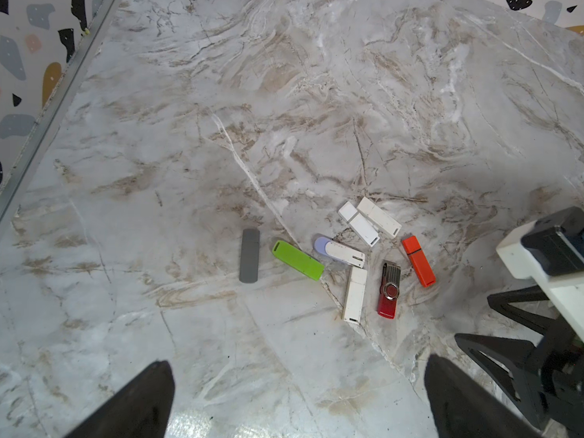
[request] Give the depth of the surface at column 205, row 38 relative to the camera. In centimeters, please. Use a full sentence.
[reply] From where the picture was taken, the surface at column 205, row 38 is about 34.6 cm away.
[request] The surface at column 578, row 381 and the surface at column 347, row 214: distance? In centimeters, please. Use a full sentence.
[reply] From the surface at column 578, row 381 to the surface at column 347, row 214 it is 20.9 cm.
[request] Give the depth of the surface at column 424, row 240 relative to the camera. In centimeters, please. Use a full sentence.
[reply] The camera is separated from the surface at column 424, row 240 by 31.5 cm.
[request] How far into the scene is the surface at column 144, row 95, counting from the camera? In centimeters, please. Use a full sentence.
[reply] In this image, the depth of the surface at column 144, row 95 is roughly 31.6 cm.
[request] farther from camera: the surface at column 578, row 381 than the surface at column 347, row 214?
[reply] no
